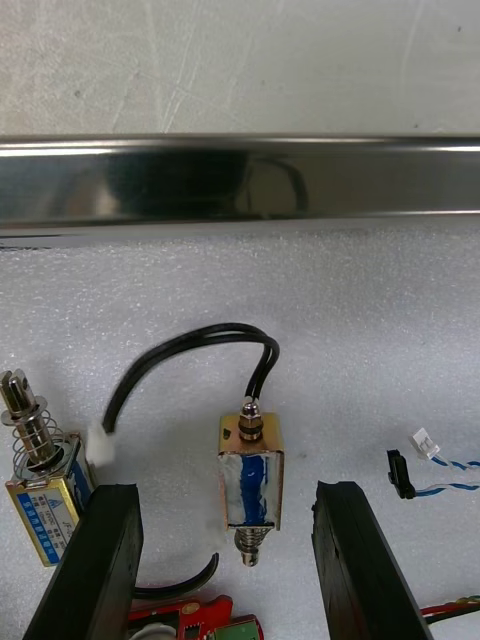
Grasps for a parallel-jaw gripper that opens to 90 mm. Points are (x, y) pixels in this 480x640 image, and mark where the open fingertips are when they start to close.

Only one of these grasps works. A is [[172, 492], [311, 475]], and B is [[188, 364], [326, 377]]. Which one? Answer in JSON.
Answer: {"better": "A", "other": "slips"}

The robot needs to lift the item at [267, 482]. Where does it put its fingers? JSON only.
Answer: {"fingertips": [[176, 490], [307, 477]]}

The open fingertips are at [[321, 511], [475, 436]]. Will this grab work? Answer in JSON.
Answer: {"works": true}

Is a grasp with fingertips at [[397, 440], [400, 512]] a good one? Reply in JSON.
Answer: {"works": false, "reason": "slips"}

